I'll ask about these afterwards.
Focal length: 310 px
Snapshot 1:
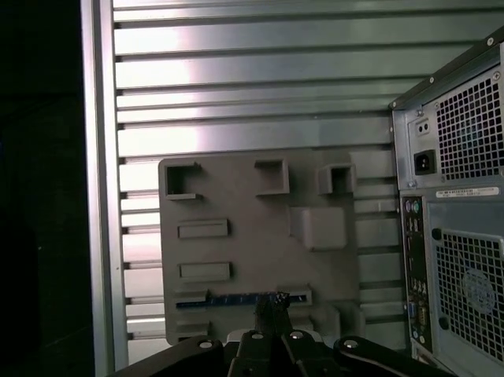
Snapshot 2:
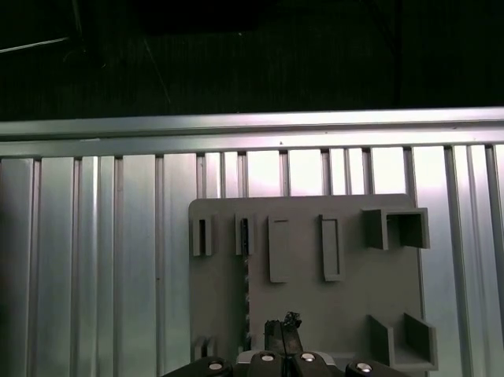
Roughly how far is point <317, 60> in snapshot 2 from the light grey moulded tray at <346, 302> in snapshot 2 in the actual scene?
Estimated: 99.2 centimeters.

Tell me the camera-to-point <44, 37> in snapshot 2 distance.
Around 110.4 centimeters.

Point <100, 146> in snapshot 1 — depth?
Approximately 35.3 centimeters.

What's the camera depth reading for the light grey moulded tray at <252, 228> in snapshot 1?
Estimated at 34.7 centimeters.

